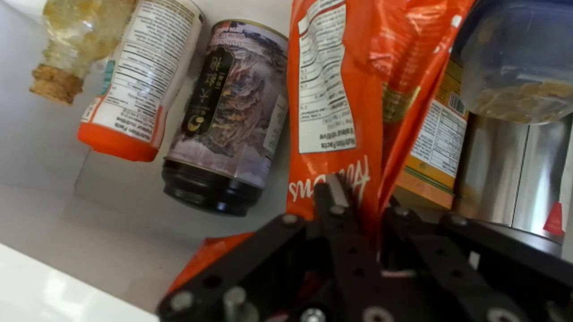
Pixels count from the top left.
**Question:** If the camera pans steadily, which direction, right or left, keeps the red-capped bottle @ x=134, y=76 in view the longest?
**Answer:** left

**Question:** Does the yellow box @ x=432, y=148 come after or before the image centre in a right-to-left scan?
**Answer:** before

